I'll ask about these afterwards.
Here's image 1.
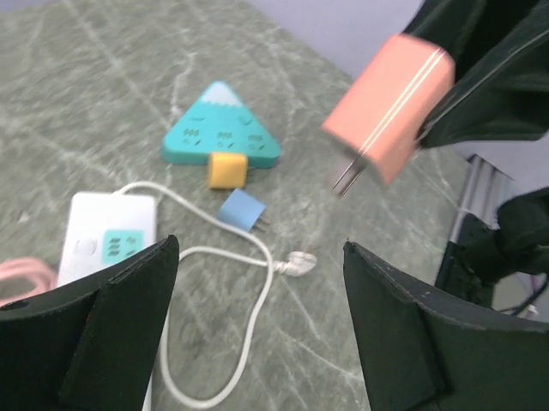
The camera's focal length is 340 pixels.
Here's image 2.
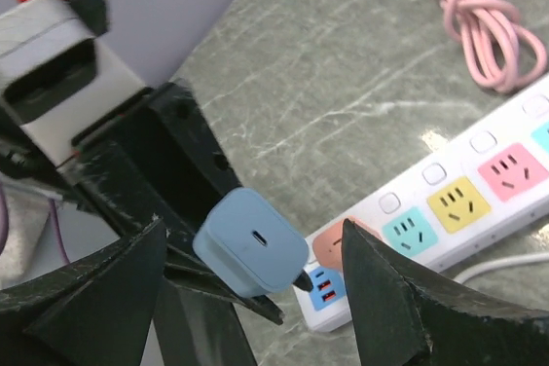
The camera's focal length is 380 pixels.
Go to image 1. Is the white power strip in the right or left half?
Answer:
Left.
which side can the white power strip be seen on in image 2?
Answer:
Right.
